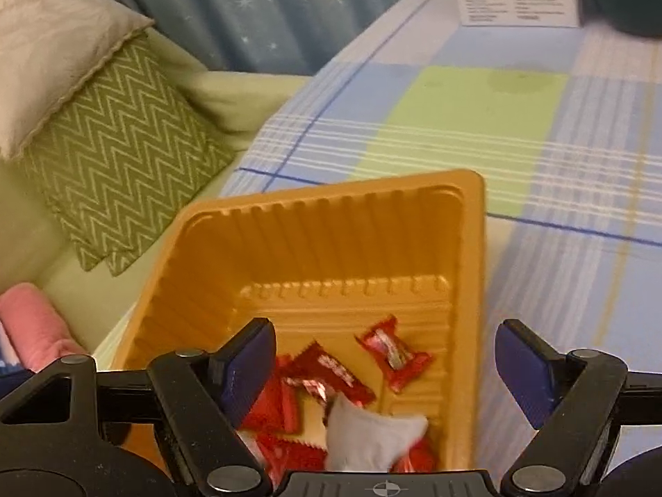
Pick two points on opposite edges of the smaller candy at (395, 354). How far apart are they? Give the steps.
True size ≈ 3.8 cm
Edges: (371, 327), (415, 377)
Apparent size = √((415 − 371)² + (377 − 327)²) = 67 px
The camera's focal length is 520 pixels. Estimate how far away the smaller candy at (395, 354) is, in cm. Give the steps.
Distance from the camera = focal length × true size ÷ apparent size = 520 × 3.8 ÷ 67 = 29.5 cm
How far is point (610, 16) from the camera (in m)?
0.47
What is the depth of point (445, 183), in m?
0.30
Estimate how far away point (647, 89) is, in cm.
40.0
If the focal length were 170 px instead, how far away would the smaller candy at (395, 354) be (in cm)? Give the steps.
Distance from the camera = focal length × true size ÷ apparent size = 170 × 3.8 ÷ 67 = 9.6 cm
